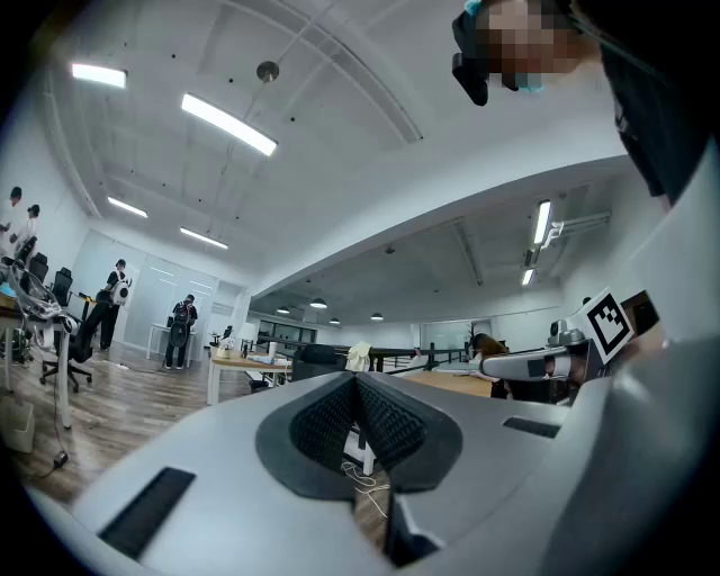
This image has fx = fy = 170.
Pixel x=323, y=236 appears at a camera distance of 2.57 m.
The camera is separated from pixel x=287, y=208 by 3.34 m.
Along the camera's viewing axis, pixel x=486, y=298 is 4.93 m out.
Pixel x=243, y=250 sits 4.45 m from the camera.
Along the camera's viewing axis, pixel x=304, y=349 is 1.48 m out.
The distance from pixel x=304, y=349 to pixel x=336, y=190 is 2.61 m.
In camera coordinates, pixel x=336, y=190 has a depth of 2.73 m.
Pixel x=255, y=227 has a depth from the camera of 3.92 m.
